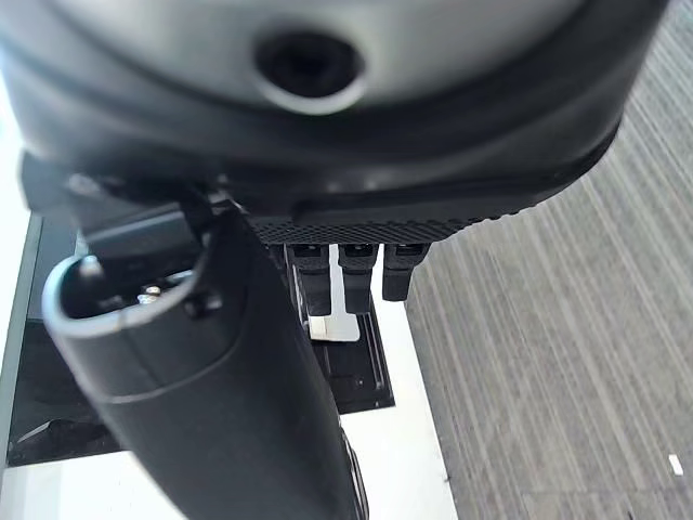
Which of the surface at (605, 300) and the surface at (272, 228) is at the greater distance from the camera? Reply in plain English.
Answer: For the surface at (605, 300) versus the surface at (272, 228), the deeper object is the surface at (605, 300).
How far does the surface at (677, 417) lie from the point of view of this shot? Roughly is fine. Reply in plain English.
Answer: Along the camera's viewing axis, the surface at (677, 417) is 504mm out.
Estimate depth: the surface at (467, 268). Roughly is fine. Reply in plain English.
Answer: The scene depth at the surface at (467, 268) is 811mm.
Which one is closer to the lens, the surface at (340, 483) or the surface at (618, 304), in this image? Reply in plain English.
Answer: Of the surface at (340, 483) and the surface at (618, 304), the lower depth value goes to the surface at (340, 483).
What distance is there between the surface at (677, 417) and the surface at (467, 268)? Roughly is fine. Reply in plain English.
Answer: From the surface at (677, 417) to the surface at (467, 268) it is 444mm.
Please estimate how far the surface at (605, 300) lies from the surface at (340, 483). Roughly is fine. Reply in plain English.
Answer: The Euclidean distance from the surface at (605, 300) to the surface at (340, 483) measures 702mm.
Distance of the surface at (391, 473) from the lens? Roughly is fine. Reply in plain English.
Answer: The depth of the surface at (391, 473) is 629mm.
